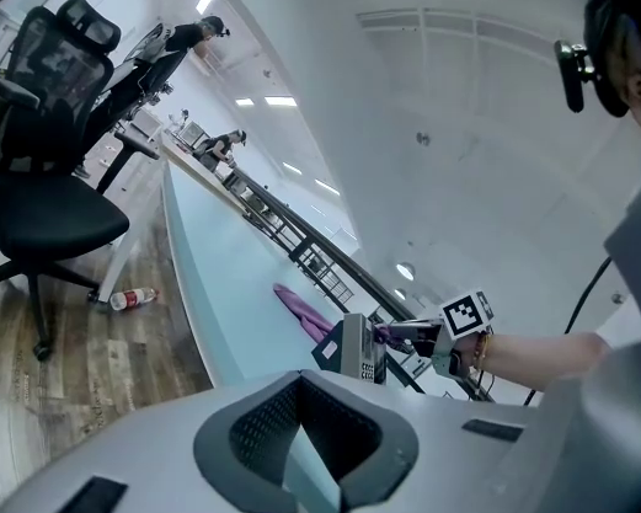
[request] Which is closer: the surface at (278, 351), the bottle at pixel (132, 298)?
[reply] the surface at (278, 351)
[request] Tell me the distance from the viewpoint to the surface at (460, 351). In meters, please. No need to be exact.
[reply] around 0.26 m
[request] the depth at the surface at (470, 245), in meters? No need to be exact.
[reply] around 3.28 m
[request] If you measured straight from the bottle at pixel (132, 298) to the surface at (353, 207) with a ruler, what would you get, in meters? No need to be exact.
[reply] around 4.41 m
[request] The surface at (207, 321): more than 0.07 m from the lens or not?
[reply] yes
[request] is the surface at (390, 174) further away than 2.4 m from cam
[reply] yes
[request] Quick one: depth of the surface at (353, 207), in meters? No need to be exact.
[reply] around 4.46 m
